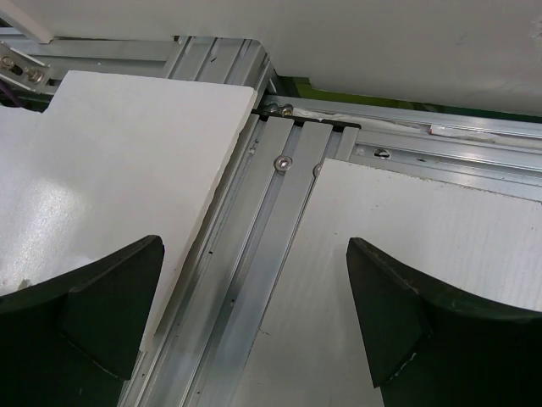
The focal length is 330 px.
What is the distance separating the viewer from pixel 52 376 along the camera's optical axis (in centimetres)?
7.7

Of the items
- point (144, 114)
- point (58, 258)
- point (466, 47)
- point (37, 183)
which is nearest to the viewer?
point (466, 47)

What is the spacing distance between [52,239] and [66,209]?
2.6 cm

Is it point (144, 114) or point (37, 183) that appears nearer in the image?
point (144, 114)

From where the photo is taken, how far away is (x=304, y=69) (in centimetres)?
27.0

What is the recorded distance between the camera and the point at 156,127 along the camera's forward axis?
0.855 ft

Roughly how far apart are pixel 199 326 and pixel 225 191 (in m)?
0.092

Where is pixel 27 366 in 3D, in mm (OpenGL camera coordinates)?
(-50, -33, -69)

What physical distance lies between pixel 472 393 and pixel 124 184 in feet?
0.804

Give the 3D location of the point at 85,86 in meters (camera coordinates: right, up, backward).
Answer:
(-0.171, 0.115, -0.314)

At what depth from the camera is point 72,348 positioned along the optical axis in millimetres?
84

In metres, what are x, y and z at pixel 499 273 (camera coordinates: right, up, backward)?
(0.110, -0.031, -0.154)

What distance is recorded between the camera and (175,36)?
0.976ft

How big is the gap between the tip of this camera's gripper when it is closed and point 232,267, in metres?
0.076

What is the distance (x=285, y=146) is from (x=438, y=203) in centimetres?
11.1

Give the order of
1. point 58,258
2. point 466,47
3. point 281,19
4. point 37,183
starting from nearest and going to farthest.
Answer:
point 466,47 → point 281,19 → point 58,258 → point 37,183

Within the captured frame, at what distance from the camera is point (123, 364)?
0.369 feet

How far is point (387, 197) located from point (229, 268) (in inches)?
4.26

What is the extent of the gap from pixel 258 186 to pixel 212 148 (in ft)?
0.135

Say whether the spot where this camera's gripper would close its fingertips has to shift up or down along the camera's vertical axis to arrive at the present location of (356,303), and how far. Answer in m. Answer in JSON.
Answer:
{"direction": "down", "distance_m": 0.022}

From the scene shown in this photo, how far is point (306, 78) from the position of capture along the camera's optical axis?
0.283m

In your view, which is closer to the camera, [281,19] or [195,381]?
[195,381]

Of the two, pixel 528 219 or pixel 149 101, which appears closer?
pixel 528 219

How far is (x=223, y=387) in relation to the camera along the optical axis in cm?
19.4

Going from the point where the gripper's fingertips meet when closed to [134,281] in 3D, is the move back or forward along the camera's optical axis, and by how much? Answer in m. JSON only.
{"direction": "back", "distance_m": 0.028}

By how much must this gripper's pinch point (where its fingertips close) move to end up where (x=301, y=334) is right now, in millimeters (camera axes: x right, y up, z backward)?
(25, -50, -25)

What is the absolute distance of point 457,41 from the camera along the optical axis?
18.8 cm
